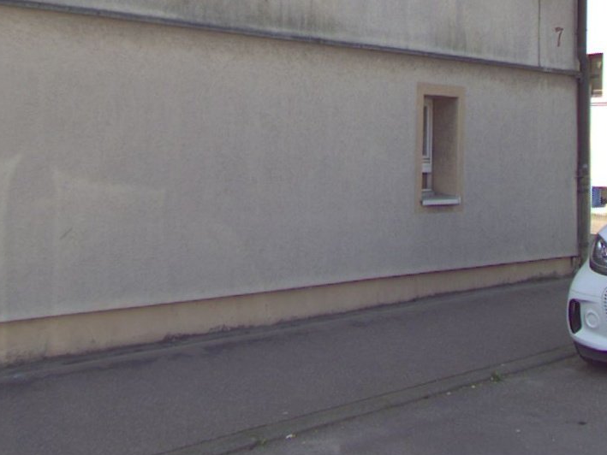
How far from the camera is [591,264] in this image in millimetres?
6074

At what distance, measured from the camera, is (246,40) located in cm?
614

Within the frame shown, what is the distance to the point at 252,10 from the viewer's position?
6246mm

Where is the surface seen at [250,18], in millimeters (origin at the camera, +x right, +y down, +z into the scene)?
(-400, -1502, 6221)

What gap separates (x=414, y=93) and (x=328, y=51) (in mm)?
1094

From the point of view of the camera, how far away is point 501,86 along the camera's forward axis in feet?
27.2

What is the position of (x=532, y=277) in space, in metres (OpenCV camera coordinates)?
(2.30, 0.47, 8.93)

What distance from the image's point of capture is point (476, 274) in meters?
8.29

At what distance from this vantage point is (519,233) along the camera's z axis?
8641 mm

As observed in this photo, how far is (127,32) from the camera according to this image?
546 centimetres

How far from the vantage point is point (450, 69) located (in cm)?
775

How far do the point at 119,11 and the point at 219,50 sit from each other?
0.88 meters

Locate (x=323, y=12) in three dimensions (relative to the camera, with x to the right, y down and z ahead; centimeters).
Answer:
(16, -166, 671)

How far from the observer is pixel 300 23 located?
657 centimetres
